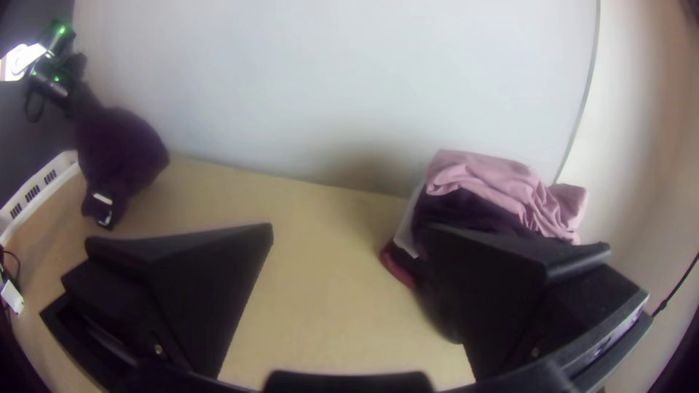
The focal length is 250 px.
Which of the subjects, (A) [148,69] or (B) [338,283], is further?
(A) [148,69]

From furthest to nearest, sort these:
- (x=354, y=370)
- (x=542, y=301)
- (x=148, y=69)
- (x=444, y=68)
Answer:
(x=148, y=69) → (x=444, y=68) → (x=354, y=370) → (x=542, y=301)

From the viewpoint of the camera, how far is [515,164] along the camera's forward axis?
0.327 metres

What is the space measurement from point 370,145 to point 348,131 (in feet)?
0.234

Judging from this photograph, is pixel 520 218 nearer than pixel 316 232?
Yes

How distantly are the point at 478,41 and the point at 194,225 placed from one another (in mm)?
740

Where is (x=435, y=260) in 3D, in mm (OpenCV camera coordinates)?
(35, 39, 94)

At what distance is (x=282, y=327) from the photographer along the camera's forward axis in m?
0.275

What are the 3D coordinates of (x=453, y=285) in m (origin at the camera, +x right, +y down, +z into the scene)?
(0.038, 0.044, 0.079)

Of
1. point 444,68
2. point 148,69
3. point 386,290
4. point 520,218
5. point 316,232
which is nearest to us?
point 520,218

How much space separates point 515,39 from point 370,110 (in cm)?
43.0

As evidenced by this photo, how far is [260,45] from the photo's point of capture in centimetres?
56.3

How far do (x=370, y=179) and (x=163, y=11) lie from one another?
874 mm

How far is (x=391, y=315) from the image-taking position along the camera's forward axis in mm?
310

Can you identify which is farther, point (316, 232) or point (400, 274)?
point (316, 232)

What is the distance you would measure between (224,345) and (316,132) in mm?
624

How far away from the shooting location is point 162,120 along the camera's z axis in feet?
2.330

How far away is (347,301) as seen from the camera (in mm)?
326

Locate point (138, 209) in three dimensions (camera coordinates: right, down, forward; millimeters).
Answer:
(-472, 95, 404)

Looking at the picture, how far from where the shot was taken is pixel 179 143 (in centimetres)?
74.2

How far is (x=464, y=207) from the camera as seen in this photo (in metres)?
0.302

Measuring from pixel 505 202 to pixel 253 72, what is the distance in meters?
0.637

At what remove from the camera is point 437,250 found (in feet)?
0.307
